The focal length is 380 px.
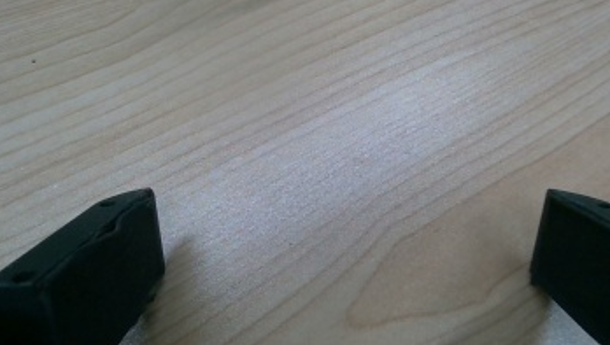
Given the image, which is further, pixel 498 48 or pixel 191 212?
pixel 498 48

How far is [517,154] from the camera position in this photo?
0.112 meters

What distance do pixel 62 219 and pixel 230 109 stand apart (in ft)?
0.184

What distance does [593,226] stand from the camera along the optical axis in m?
0.069

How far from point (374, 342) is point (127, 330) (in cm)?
5.4

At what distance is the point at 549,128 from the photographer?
0.116 meters

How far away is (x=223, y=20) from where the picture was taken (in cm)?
13.8

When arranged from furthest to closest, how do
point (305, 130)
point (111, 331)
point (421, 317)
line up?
point (305, 130) > point (421, 317) > point (111, 331)

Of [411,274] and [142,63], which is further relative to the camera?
[142,63]

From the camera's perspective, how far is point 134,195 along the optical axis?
8.1cm

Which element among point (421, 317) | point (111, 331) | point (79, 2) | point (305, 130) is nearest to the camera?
point (111, 331)

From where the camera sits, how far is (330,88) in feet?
0.404

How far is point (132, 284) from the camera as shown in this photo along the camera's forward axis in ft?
0.247

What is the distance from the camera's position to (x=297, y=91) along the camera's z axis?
12.3cm

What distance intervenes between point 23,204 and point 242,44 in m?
0.082

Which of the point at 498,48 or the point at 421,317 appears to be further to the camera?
the point at 498,48

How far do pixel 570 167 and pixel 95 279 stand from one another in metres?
0.124

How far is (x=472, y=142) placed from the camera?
0.114 m

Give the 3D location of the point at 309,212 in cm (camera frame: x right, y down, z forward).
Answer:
(0.1, 1.1, 10.4)

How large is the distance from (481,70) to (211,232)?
0.330ft

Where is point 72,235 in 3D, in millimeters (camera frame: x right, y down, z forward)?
(-41, 11, 66)

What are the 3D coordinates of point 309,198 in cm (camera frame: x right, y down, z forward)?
(0.1, 0.7, 10.5)
